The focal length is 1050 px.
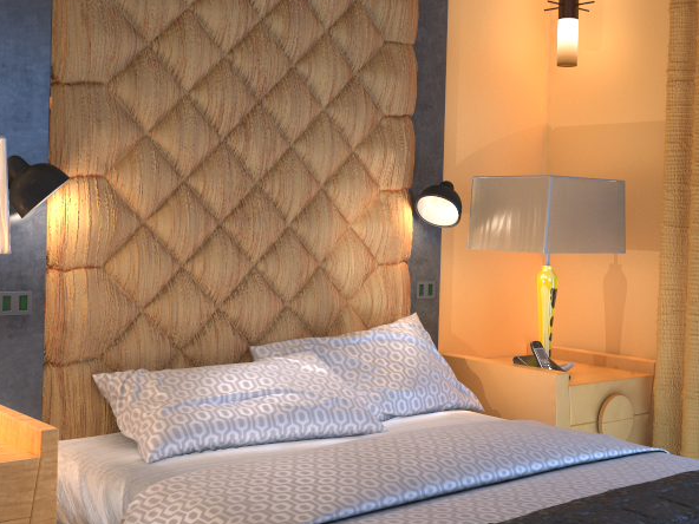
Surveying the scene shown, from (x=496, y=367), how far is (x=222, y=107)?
4.86 feet

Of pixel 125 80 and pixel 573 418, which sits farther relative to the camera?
pixel 573 418

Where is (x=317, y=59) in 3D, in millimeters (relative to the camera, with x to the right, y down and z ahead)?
(-120, -751, 3867)

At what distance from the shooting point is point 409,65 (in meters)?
4.14

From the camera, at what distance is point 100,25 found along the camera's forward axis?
10.9 feet

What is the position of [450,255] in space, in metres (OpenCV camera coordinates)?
(0.43, -0.03, 4.47)

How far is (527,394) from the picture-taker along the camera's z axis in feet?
13.1

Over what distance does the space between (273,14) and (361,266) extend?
1004 millimetres

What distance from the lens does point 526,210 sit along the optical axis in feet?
13.1

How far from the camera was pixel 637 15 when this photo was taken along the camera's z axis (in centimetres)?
442

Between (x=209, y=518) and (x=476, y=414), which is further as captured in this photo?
(x=476, y=414)

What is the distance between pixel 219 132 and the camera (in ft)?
12.0

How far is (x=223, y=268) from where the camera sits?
144 inches

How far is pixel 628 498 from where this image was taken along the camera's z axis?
243 cm

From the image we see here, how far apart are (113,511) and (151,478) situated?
0.13 metres

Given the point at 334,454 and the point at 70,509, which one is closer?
the point at 334,454

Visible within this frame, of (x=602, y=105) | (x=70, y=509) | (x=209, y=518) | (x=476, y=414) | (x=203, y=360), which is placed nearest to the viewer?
(x=209, y=518)

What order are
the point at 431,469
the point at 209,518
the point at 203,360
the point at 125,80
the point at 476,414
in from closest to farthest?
the point at 209,518 → the point at 431,469 → the point at 125,80 → the point at 203,360 → the point at 476,414

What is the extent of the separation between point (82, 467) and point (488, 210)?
190 cm

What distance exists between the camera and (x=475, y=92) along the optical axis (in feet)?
14.8

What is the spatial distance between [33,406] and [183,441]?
56 cm

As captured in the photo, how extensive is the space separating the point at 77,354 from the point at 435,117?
5.84ft

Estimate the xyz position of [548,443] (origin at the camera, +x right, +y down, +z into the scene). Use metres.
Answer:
(0.59, 0.53, 3.09)
